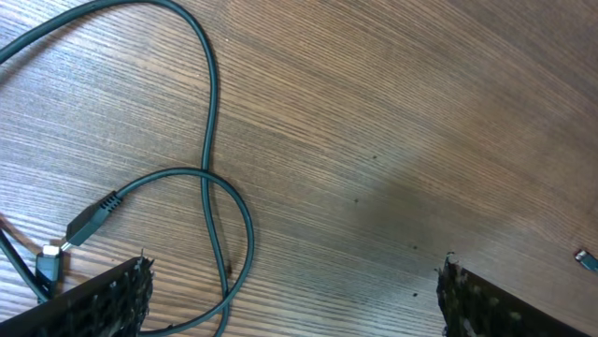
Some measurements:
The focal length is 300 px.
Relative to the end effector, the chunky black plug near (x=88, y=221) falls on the left.
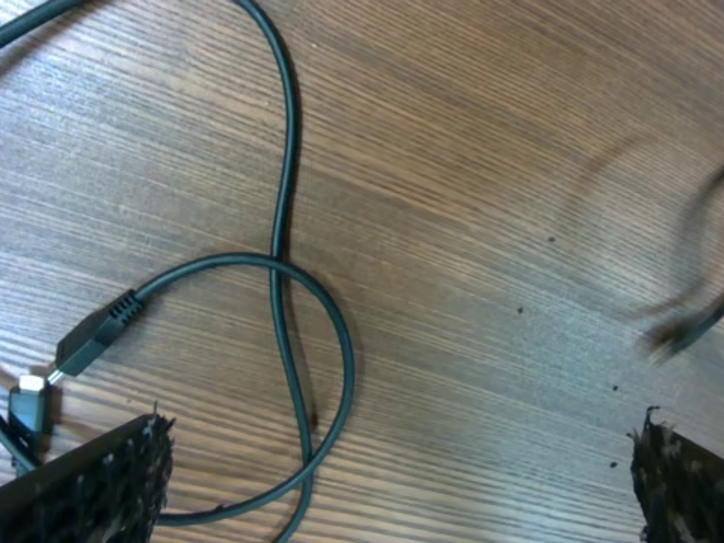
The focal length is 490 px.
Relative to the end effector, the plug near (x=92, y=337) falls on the left.
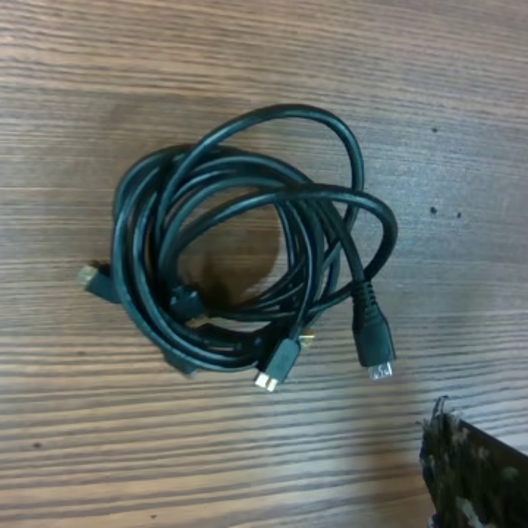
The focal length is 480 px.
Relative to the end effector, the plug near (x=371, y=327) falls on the right.
